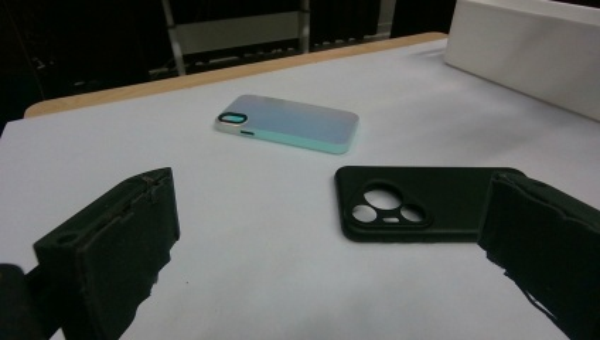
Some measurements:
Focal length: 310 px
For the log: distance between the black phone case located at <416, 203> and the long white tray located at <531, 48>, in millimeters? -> 306
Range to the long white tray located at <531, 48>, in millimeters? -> 379
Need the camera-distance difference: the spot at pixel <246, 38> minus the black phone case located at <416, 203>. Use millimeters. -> 1528
